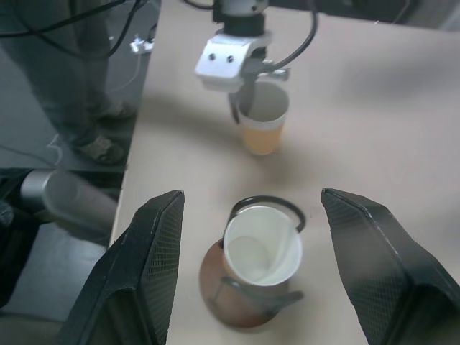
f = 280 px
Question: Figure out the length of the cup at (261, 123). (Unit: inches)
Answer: close to 3.9 inches

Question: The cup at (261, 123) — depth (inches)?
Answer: Somewhere near 13.6 inches.

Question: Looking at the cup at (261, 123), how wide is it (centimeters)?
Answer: Looks like 5.7 centimeters.

